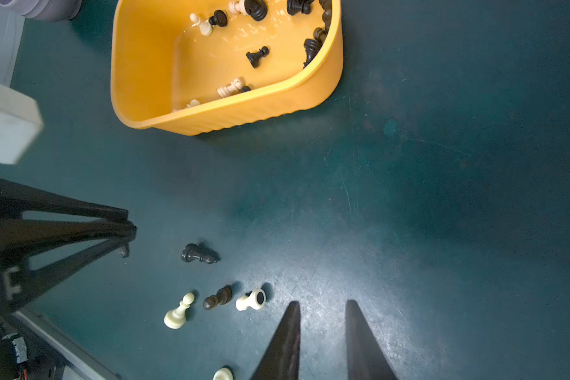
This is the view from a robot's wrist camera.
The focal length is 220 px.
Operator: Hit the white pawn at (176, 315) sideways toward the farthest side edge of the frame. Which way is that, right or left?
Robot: Right.
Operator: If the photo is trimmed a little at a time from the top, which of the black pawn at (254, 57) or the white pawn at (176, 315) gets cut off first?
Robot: The black pawn.
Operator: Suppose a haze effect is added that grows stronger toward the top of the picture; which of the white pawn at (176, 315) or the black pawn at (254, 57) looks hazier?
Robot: The black pawn.
